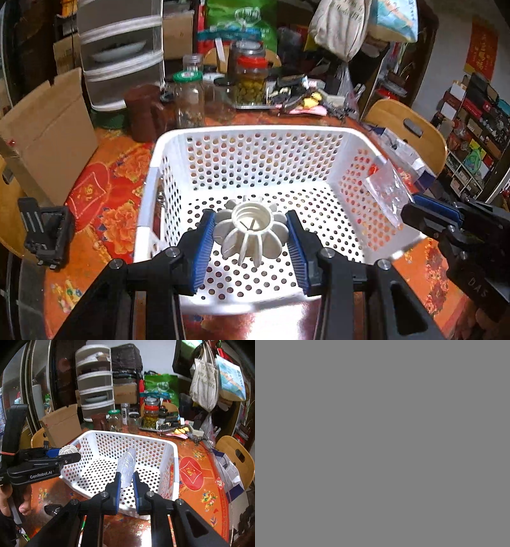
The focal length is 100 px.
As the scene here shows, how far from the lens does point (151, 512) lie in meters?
0.06

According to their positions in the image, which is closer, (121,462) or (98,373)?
(121,462)

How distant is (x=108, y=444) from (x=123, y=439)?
0.07 m

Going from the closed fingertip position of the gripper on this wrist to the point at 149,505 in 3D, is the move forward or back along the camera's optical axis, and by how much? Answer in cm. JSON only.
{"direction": "back", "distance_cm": 6.4}

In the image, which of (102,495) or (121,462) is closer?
(102,495)

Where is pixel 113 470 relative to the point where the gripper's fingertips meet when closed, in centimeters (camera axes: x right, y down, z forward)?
(-4.7, 3.6, 20.9)

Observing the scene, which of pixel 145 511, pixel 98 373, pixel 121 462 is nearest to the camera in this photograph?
pixel 145 511

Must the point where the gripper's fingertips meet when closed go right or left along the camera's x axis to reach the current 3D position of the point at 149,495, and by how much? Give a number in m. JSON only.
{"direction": "right", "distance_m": 0.018}

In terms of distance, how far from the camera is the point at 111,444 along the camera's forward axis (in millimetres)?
347

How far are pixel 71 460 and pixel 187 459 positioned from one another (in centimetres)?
42.7

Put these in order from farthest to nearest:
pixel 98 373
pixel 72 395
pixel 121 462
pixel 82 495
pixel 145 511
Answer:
pixel 72 395
pixel 98 373
pixel 82 495
pixel 121 462
pixel 145 511

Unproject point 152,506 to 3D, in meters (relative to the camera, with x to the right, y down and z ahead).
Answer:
(0.020, 0.043, 0.064)

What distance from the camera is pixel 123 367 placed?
0.72 metres

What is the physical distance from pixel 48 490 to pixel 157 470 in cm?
42.4

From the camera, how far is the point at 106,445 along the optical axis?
35.8 centimetres

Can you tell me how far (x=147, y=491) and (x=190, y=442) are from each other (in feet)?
1.73

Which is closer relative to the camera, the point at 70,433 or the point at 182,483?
the point at 182,483

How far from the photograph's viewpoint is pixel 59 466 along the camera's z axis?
10.9 centimetres

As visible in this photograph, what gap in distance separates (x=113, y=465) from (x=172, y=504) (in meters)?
0.30

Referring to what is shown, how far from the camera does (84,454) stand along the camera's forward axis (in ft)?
1.11

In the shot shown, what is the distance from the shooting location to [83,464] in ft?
1.10

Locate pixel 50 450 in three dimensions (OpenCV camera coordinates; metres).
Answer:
(-0.160, 0.003, 0.162)

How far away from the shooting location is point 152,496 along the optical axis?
0.231 ft

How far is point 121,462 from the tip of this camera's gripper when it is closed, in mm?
27

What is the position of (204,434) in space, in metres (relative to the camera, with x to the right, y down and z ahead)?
(0.577, -0.109, 0.547)

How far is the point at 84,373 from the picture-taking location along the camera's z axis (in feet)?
1.54

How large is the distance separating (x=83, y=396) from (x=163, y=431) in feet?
1.81
